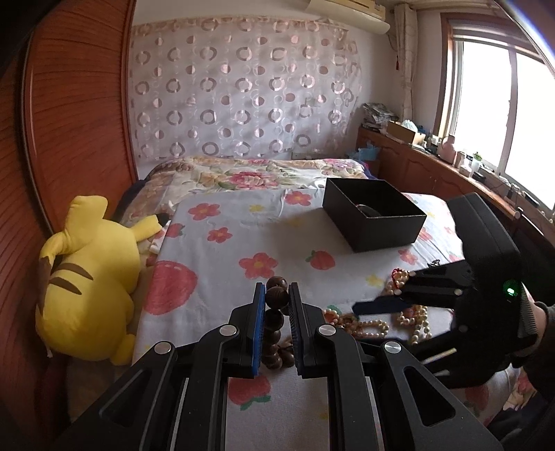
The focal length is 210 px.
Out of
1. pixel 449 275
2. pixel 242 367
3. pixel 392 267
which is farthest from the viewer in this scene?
pixel 392 267

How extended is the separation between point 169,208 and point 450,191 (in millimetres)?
1725

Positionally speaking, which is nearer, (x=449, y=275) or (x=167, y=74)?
(x=449, y=275)

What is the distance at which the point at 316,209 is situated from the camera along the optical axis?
1.221 feet

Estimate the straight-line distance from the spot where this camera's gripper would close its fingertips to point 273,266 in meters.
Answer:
0.126

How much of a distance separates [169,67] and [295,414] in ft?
7.395

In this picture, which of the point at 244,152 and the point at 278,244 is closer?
the point at 278,244

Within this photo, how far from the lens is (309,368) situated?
6.2 centimetres

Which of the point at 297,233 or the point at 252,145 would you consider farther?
the point at 252,145

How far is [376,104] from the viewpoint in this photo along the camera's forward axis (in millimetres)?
1899

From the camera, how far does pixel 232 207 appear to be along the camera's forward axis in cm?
36.0

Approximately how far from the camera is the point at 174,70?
52.11 inches

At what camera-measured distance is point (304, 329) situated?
0.078 m

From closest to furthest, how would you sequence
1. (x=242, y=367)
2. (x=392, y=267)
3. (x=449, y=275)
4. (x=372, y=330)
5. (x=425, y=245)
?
(x=242, y=367) < (x=449, y=275) < (x=372, y=330) < (x=392, y=267) < (x=425, y=245)

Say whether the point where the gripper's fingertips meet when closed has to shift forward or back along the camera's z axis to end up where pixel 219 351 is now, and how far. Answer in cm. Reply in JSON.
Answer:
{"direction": "back", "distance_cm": 6.7}

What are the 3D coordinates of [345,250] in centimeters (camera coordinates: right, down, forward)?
(9.5, 2.1, 28.8)

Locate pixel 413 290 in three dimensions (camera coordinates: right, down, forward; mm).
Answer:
(127, 51, 166)

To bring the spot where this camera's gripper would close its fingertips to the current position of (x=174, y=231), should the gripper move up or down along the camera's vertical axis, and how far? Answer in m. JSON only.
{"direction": "up", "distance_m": 0.041}

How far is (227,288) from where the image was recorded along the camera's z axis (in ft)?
0.738

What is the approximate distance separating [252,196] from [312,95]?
1935mm

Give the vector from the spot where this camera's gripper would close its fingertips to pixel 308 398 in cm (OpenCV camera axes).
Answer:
(2.6, 9.7, 0.5)

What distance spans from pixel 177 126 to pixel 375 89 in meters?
2.140

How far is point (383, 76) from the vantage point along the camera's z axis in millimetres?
1679

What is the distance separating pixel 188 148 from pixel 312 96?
132.8 cm

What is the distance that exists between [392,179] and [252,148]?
4.590ft

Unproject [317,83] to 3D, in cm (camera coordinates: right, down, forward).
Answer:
(40.2, -150.6, 168.6)

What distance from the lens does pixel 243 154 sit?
2020 millimetres
